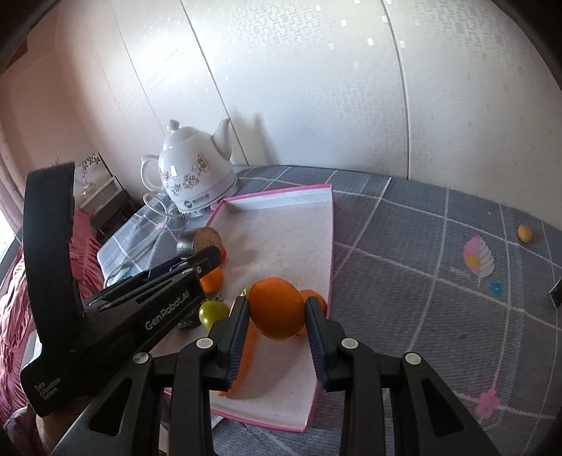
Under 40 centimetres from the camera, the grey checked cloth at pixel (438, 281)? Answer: yes
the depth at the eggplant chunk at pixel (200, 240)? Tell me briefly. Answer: Around 18.1 centimetres.
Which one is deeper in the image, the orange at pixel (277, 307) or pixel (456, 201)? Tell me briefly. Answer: Pixel (456, 201) is the more distant one.
